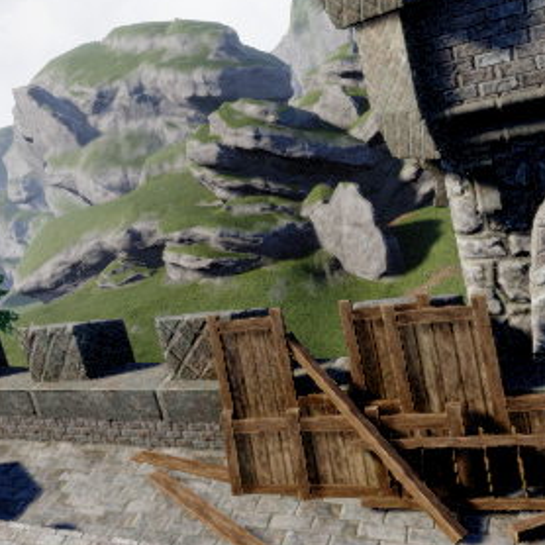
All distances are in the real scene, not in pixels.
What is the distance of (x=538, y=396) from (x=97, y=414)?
6.58 meters

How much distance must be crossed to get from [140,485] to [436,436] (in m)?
4.30

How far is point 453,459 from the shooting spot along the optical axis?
805cm

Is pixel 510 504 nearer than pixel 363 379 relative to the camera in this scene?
Yes

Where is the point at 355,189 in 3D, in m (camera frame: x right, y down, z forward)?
(7.22, -7.97, 59.39)

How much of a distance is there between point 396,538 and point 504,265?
3.45 metres

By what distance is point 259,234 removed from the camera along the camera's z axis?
61.0 meters

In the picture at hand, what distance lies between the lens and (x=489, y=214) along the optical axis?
26.7 feet

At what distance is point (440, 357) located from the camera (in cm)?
820

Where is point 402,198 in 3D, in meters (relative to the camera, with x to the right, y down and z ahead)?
(12.56, -7.78, 65.88)

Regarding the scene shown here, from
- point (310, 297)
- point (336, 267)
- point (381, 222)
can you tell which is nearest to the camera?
point (310, 297)

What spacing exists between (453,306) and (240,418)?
335 cm

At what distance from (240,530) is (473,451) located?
9.77 ft

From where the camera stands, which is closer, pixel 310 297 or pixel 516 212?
pixel 516 212

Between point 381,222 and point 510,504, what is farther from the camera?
point 381,222

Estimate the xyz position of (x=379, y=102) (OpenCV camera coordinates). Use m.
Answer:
(1.26, -2.12, 7.85)

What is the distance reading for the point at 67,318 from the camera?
59126 millimetres

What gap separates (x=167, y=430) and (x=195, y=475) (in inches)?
38.6

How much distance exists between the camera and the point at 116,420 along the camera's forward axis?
10497 mm

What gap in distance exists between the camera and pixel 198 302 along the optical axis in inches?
2247

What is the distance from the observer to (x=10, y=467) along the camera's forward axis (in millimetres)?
10674

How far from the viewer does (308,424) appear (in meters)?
8.56

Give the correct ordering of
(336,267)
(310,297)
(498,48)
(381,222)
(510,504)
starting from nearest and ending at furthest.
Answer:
(498,48) < (510,504) < (310,297) < (336,267) < (381,222)
